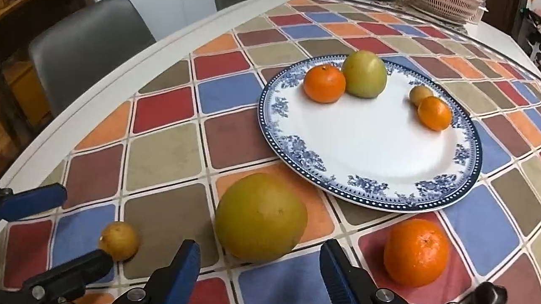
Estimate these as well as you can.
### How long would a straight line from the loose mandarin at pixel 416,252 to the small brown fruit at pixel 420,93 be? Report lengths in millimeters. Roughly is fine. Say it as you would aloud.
One hundred eighty millimetres

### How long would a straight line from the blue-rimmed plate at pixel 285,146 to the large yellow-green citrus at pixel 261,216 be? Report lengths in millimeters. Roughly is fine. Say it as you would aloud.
Eighty-two millimetres

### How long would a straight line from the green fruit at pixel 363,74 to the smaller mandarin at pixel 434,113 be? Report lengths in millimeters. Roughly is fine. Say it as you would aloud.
Seventy-six millimetres

